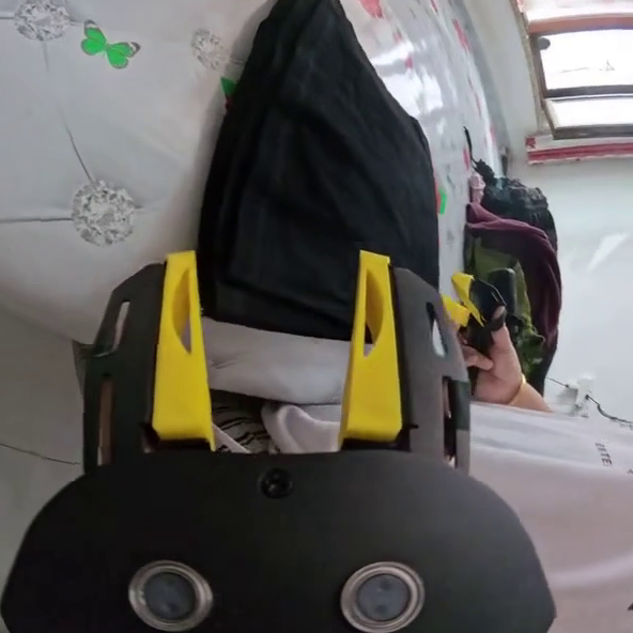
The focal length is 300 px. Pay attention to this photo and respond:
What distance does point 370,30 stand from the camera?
33.4cm

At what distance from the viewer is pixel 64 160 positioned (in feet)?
0.342

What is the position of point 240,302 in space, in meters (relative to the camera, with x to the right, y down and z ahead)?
(-0.045, -0.008, 0.176)

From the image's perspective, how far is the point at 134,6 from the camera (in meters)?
0.100

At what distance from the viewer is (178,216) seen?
0.165 metres

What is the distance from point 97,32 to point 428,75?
0.749 meters

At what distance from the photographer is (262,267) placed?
18.1 cm

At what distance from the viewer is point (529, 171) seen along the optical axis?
2092 mm

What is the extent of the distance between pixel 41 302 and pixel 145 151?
10.6cm

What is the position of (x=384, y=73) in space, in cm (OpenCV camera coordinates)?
(12.2, -37.8, 37.1)

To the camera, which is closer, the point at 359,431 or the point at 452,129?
the point at 359,431

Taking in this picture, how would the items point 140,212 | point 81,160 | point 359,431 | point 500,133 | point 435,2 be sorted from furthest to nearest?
point 500,133
point 435,2
point 140,212
point 81,160
point 359,431

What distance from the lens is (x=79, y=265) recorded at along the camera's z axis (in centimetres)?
12.5

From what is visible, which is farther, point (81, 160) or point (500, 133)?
point (500, 133)

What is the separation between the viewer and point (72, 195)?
112mm

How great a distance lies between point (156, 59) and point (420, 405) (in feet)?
0.759

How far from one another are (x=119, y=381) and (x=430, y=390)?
81mm

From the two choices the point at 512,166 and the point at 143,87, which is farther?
the point at 512,166

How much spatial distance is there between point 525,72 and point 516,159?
35.61 inches

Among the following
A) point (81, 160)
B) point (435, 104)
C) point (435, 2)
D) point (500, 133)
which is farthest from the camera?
point (500, 133)

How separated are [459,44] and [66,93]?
166.8 cm

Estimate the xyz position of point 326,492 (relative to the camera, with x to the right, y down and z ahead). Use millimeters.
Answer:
(3, 34, 53)

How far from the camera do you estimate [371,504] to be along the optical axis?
0.052 meters
